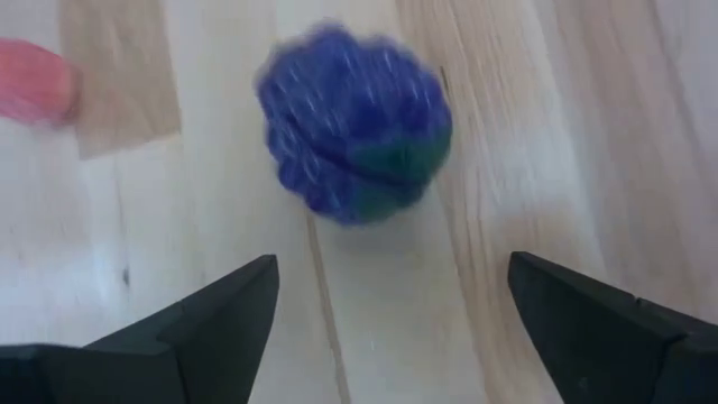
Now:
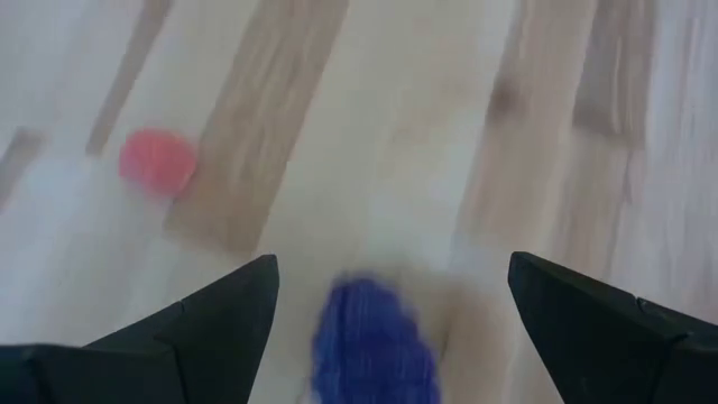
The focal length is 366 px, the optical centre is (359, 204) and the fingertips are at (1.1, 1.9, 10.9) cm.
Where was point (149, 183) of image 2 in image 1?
[30, 111]
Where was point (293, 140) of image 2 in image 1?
out of view
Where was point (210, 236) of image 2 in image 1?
[130, 135]
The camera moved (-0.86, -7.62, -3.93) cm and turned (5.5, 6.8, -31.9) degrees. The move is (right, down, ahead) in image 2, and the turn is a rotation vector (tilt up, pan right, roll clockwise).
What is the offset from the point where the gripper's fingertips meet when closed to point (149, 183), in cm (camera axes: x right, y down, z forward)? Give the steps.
In image 1: (30, 111)
Lens distortion: small
Corrected for the turn = (30, 111) rotated by (-5.5, -6.8, 31.9) degrees = (63, -42)
Disparity in y = -42 - 183 = -225 px
Pixels from centre = -42 - 204 = -246 px
Depth = (focal length × move down - pixels from centre × move ahead) / disparity = (366 × (-7.62) - (-246) × (-3.93)) / (-225) = (-2788.92 - 966.78) / (-225) = -3755.7 / (-225) = 16.7 cm
Right of the camera = (x - centre x) × depth / focal length = (149 - 359) × 16.7 / 366 = -9.6 cm
Down from the camera = (y - centre y) × depth / focal length = (183 - 204) × 16.7 / 366 = -1.0 cm
Offset = (right, down, depth) - fingertips = (-9.6, -1.0, 16.7) - (1.1, 1.9, 10.9) = (-10.7, -2.9, 5.8) cm
Would the fingertips close on that exact spot? no
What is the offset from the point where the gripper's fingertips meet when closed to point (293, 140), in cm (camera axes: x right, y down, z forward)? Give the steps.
In image 1: out of view, so can't triangulate
Estimated depth ≈ 18.1 cm
Right of the camera = (x - centre x) × depth / focal length = (293 - 359) × 18.1 / 366 = -3.3 cm
Down from the camera = (y - centre y) × depth / focal length = (140 - 204) × 18.1 / 366 = -3.2 cm
Offset = (right, down, depth) - fingertips = (-3.3, -3.2, 18.1) - (1.1, 1.9, 10.9) = (-4.4, -5.1, 7.2) cm
Would the fingertips close on that exact spot? no
